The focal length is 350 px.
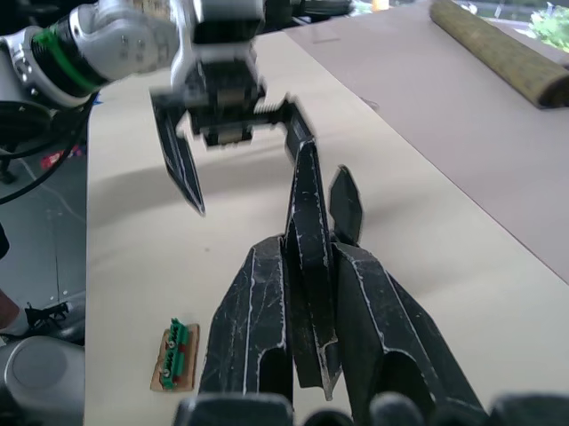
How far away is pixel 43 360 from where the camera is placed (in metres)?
0.374

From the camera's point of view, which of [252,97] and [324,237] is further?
[252,97]

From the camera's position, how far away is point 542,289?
284 mm

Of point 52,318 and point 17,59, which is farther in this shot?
point 52,318

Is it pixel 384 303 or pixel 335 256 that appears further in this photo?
pixel 335 256

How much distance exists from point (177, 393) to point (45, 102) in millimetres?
258

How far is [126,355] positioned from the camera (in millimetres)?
267

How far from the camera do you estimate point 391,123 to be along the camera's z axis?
0.456m

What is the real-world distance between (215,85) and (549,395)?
221 millimetres

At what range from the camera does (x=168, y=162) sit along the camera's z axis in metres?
0.218

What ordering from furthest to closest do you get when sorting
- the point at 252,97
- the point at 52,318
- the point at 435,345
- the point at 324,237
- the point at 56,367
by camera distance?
the point at 52,318 > the point at 56,367 > the point at 252,97 > the point at 324,237 > the point at 435,345

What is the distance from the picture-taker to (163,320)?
285 millimetres

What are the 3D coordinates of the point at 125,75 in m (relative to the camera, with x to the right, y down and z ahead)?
(-0.137, -0.114, 0.286)

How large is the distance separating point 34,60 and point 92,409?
0.867 feet

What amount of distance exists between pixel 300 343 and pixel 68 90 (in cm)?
30.1

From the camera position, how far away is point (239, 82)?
0.750 ft

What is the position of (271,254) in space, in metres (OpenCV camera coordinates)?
(-0.004, 0.010, 0.080)

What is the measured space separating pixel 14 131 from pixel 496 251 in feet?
1.433

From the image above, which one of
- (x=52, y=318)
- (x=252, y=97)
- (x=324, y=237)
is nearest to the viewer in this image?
(x=324, y=237)

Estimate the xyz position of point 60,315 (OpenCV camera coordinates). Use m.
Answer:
(-0.625, 0.282, 0.933)

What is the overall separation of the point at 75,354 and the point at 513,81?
67.1 cm

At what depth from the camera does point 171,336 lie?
26.3cm

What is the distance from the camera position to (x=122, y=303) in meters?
0.299
